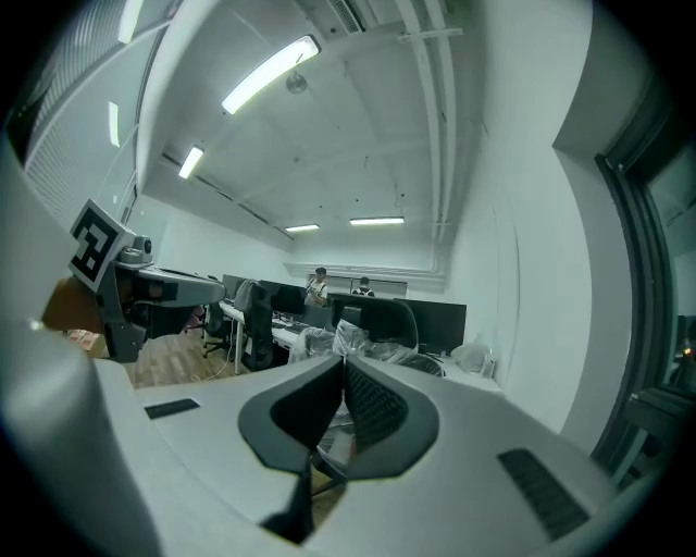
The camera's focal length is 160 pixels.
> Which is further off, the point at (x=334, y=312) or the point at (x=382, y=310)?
point at (x=334, y=312)
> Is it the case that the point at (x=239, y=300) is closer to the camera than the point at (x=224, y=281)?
Yes
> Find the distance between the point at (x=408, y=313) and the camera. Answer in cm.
47.8
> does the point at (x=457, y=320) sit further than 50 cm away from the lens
Yes
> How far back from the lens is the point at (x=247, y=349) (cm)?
137.1
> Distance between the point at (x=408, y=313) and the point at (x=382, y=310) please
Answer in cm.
8.1
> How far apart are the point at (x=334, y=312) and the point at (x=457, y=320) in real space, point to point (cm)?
111.2
